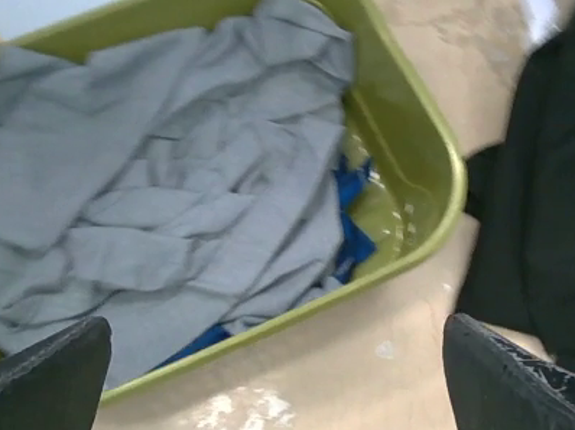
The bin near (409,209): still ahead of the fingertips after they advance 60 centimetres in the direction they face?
nope
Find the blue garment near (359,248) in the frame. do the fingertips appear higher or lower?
The fingertips are lower in the frame.
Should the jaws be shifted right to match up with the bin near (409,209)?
yep
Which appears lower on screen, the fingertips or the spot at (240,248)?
In the shot, the fingertips appear lower than the spot at (240,248).
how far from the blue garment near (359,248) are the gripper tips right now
360 millimetres away.
